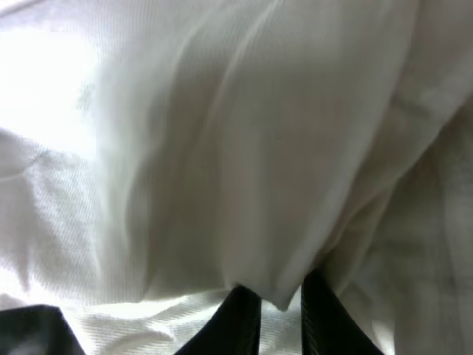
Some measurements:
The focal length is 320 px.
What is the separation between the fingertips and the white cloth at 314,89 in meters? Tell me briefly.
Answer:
Looks like 0.059 meters.
